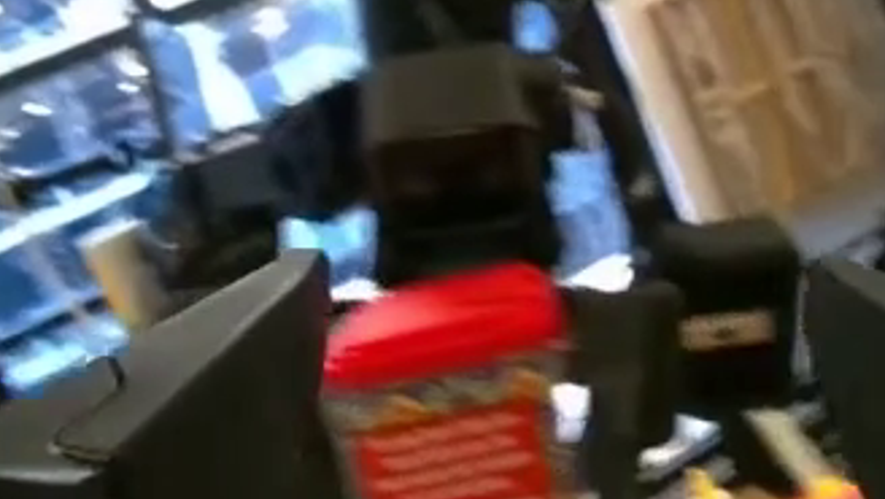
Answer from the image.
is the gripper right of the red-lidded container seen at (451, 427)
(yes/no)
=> yes
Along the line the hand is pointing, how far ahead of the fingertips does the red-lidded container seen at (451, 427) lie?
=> 3.2 cm
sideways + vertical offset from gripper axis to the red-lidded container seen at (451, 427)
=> left 1.6 cm and down 4.6 cm
